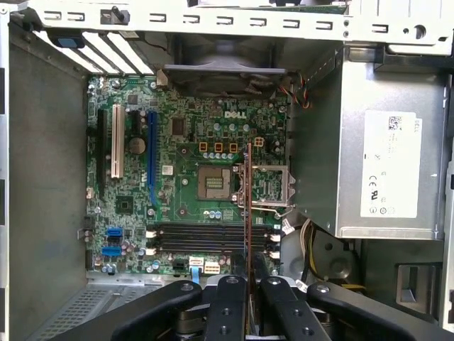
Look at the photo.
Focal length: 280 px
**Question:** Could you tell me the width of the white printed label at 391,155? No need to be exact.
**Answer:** Just about 42 mm.

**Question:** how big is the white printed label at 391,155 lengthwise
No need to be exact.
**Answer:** That's around 78 mm.

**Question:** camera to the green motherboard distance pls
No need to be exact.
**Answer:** 348 mm from the camera.

